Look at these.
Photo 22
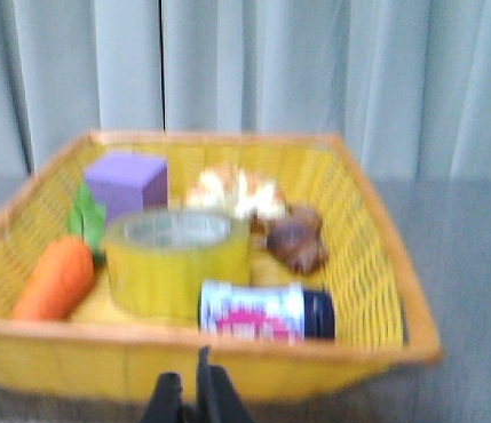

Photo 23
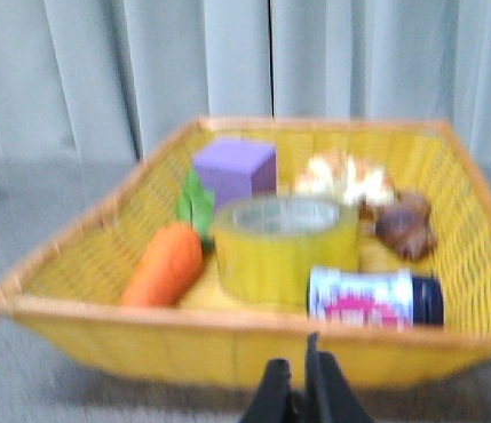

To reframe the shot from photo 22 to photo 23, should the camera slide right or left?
left

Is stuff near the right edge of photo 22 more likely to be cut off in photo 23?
yes

